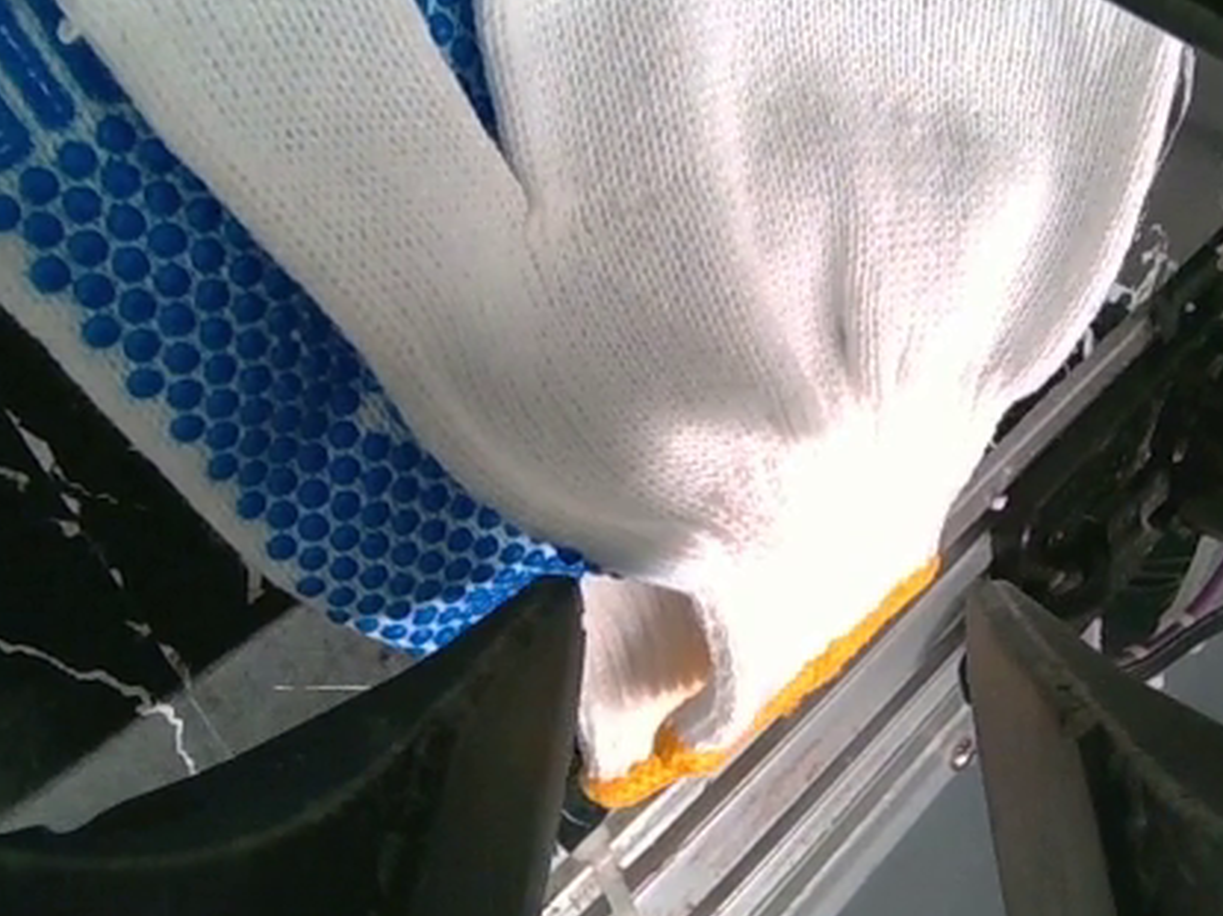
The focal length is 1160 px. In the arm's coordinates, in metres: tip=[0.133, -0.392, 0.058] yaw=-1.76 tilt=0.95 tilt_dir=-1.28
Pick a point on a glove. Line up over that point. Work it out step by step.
Glove: at (832, 151)
Spot straight below the gripper: (707, 571)
Gap right in the picture ≈ 0.032 m
Gap up in the picture ≈ 0.050 m
Picture right, in the arm's axes = (cos(yaw), sin(yaw)) = (cos(-1.76), sin(-1.76)) = (-0.188, -0.982)
Picture up, in the arm's axes = (-sin(yaw), cos(yaw)) = (0.982, -0.188)
Move = gap right × picture right + gap up × picture up = 0.032 × (-0.188, -0.982) + 0.050 × (0.982, -0.188) = (0.043, -0.041) m
Goal = tip + move = (0.133, -0.392) + (0.043, -0.041) = (0.176, -0.433) m
Distance to move = √(0.043² + (-0.041)²) = 0.059 m
Lined up already (within 0.02 m)? 0.059 ≥ 0.02, so no
